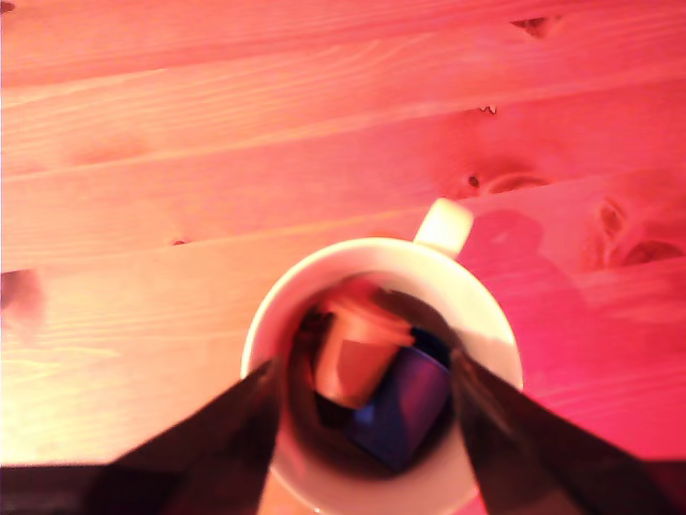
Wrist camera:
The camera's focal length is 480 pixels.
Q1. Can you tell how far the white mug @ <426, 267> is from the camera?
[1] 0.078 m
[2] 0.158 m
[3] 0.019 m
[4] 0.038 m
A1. 2

